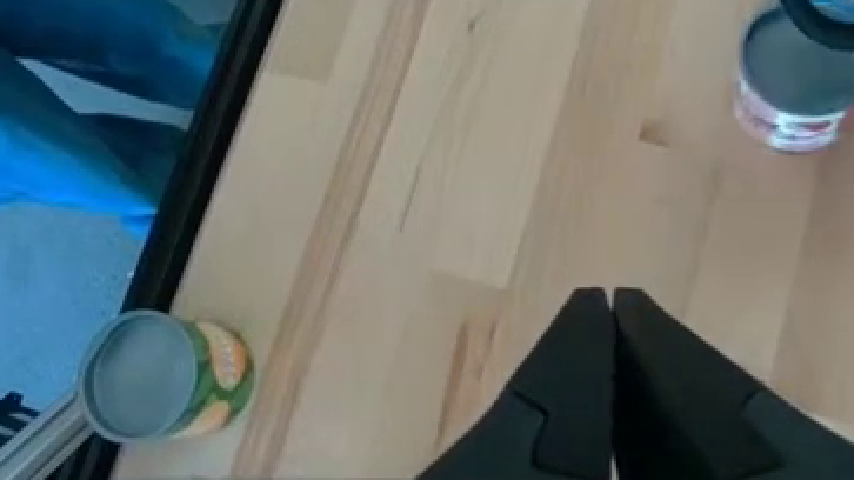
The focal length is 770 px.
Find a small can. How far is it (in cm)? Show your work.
Location: (168, 368)
Opposite edges: (165, 314), (165, 436)
Size in the image = 436 − 314 = 122 px
Real size ≈ 5.9 cm
Depth = focal length × real size / size in the image = 770 × 5.9 / 122 = 37.2 cm
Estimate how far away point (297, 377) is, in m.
0.422
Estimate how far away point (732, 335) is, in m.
0.389
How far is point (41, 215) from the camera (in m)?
1.395
